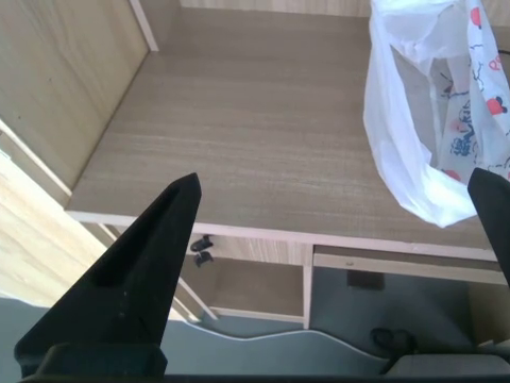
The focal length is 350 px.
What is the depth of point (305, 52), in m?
0.623
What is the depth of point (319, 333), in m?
1.053
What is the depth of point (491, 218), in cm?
11.6
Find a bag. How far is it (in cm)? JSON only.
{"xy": [441, 106], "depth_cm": 54.1}
